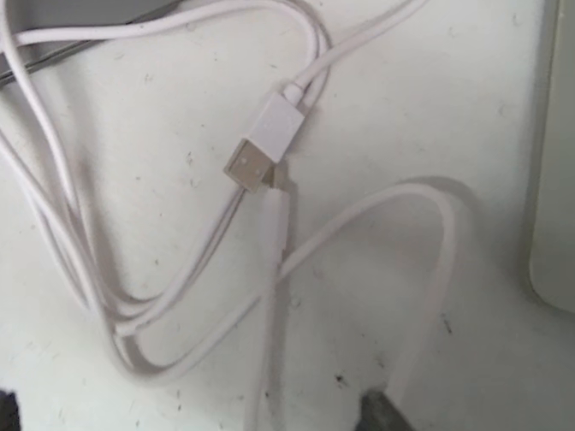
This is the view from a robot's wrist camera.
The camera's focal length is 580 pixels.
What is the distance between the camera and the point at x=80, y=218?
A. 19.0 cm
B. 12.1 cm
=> A
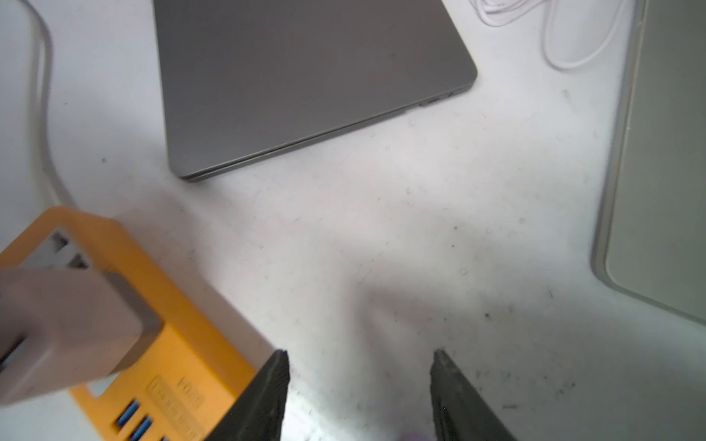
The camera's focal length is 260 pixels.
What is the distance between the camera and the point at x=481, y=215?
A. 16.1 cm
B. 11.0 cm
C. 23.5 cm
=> A
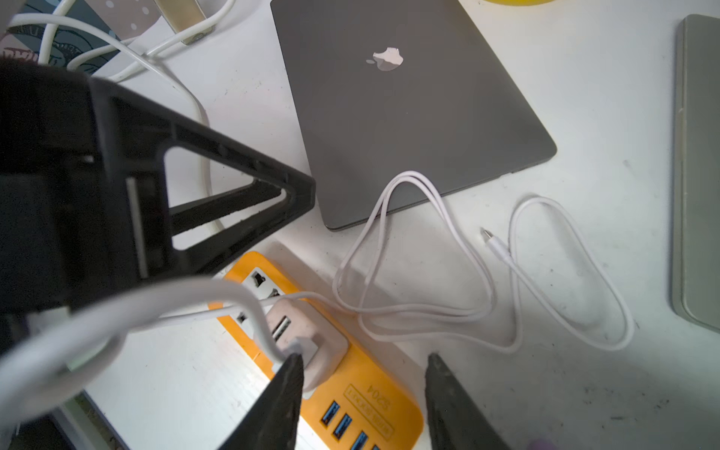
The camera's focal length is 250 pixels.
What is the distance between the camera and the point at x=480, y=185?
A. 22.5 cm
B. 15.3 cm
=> A
